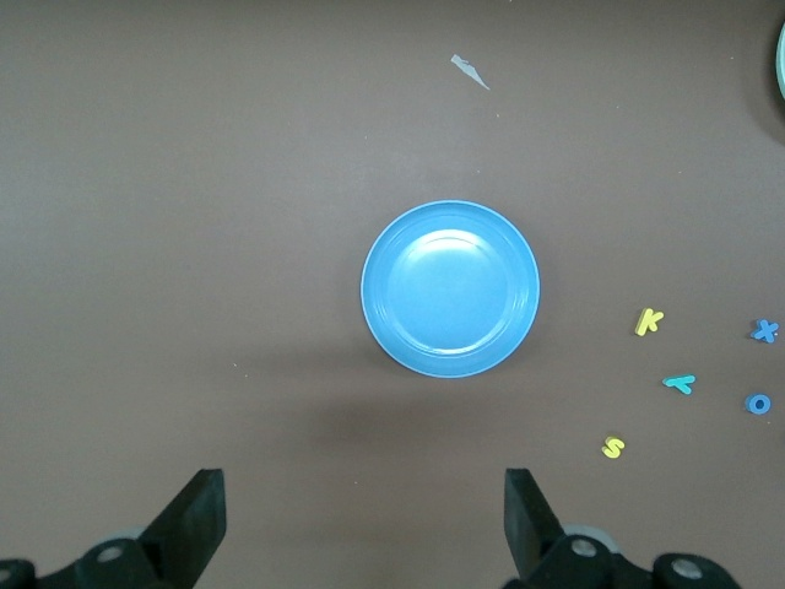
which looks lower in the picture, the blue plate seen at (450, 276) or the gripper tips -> the gripper tips
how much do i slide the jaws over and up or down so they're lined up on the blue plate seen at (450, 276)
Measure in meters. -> right: 0.072 meters, up: 0.055 meters
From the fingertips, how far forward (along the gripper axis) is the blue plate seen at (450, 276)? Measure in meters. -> 0.387 meters
